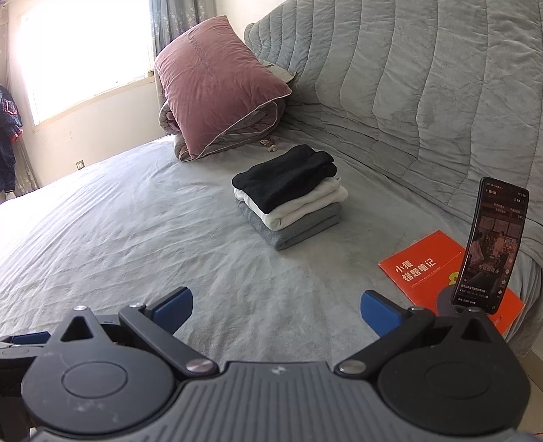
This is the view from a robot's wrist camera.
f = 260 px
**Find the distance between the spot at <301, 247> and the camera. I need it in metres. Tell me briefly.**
That's 0.479 m.

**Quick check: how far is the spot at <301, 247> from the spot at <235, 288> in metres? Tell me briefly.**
Close to 0.145 m.

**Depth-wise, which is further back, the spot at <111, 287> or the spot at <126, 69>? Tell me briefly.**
Looks like the spot at <126, 69>.

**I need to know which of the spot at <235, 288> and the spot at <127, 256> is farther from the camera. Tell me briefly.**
I think the spot at <127, 256>.

